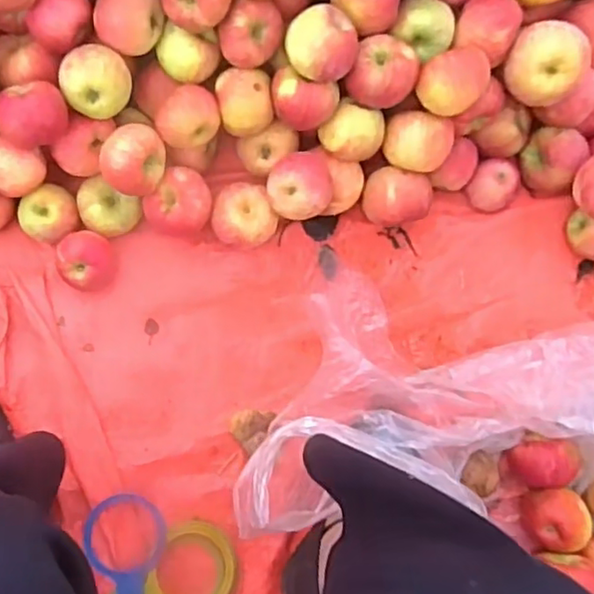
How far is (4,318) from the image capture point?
25.88 inches

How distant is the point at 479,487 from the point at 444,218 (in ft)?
1.022

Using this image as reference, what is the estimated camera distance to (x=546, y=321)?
0.834m

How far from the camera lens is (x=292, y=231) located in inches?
30.08

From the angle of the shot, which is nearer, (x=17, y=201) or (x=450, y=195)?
(x=17, y=201)

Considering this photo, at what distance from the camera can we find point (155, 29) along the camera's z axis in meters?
0.602

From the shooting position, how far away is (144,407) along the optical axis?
27.29 inches

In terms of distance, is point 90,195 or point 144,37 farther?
point 90,195

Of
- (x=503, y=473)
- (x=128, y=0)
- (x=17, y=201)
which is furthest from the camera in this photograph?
(x=503, y=473)

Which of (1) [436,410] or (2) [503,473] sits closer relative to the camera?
(1) [436,410]

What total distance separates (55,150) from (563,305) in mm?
634

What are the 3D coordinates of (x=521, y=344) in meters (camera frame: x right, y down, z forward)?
(0.232, 0.052, 0.722)

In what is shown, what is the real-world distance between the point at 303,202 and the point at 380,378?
0.198m

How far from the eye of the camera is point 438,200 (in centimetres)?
80.8

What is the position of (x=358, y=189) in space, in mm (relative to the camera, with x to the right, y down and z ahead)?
(64, -120, 731)

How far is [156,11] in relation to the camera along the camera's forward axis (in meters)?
0.590

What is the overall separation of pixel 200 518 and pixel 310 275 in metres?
0.303

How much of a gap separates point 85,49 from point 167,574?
21.23 inches

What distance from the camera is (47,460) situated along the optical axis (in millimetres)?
534

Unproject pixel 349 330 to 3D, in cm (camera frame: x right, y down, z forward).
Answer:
(5.4, 3.9, 73.1)

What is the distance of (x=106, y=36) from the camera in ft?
1.930

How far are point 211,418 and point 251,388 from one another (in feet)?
0.190

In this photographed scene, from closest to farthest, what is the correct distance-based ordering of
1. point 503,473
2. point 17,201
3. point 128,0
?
point 128,0 → point 17,201 → point 503,473
